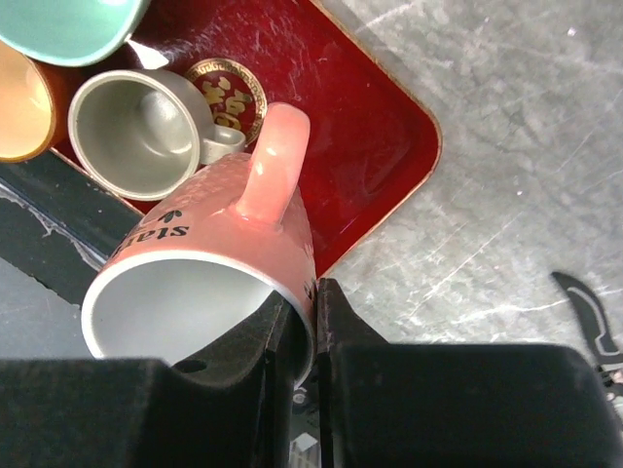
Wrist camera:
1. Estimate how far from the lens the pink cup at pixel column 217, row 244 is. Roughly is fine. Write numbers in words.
Four inches
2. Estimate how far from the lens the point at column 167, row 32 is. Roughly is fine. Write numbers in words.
Ten inches
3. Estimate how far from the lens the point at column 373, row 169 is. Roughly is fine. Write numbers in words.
Eleven inches
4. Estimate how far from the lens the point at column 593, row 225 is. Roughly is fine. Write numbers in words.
Eleven inches
